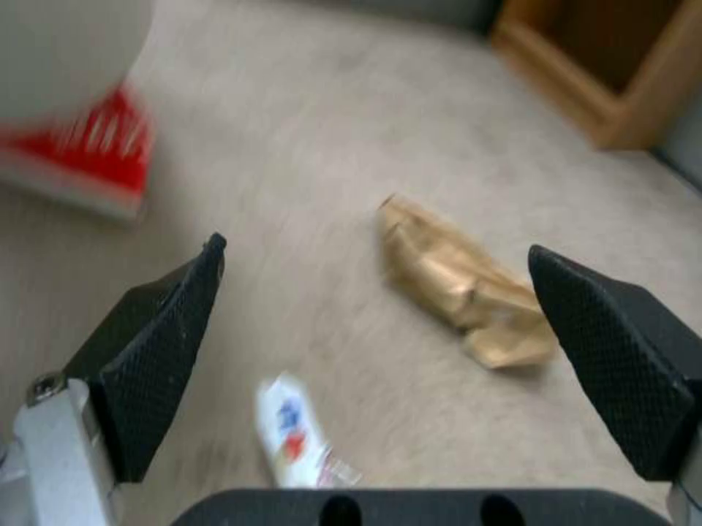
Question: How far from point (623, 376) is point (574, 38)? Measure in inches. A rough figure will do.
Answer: 46 in

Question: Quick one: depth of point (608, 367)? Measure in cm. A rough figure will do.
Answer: 9 cm

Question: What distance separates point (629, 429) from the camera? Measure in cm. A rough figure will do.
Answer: 8 cm

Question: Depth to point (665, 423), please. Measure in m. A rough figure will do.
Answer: 0.07 m

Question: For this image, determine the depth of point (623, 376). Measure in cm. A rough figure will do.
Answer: 8 cm

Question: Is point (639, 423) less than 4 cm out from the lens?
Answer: nope

